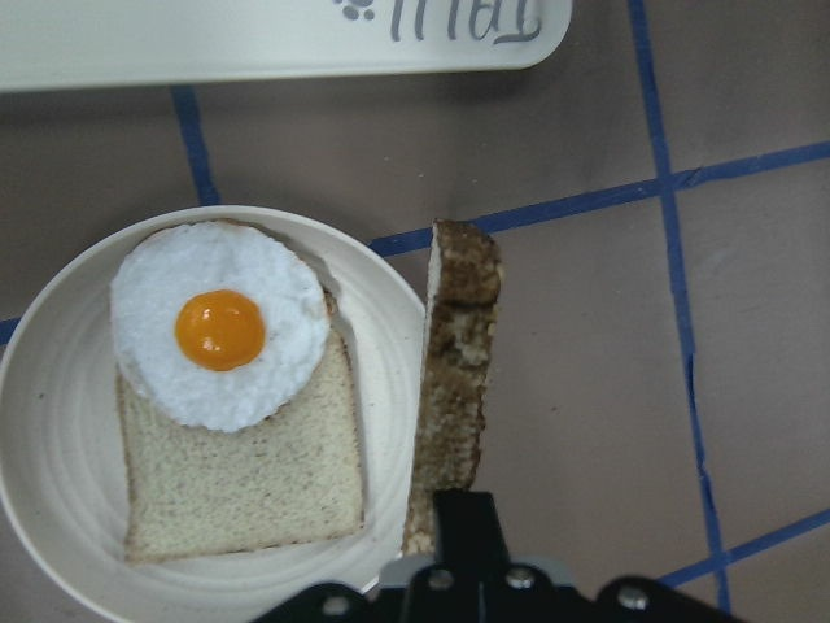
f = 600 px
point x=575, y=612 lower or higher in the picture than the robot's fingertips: lower
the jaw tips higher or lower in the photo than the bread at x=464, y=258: lower
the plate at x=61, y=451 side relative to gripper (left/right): left
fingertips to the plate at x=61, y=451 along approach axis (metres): 0.10
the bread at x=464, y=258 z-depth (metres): 0.16
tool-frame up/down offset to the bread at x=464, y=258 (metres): up 0.07
